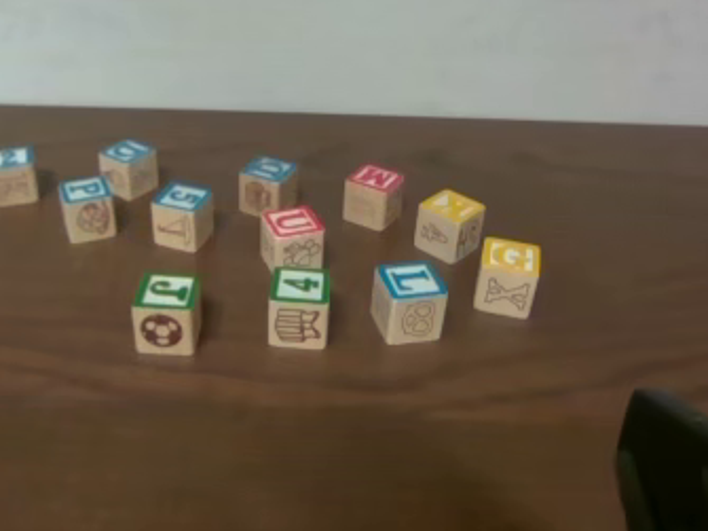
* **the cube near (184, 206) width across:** 38 millimeters
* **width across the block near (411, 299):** 38 millimeters
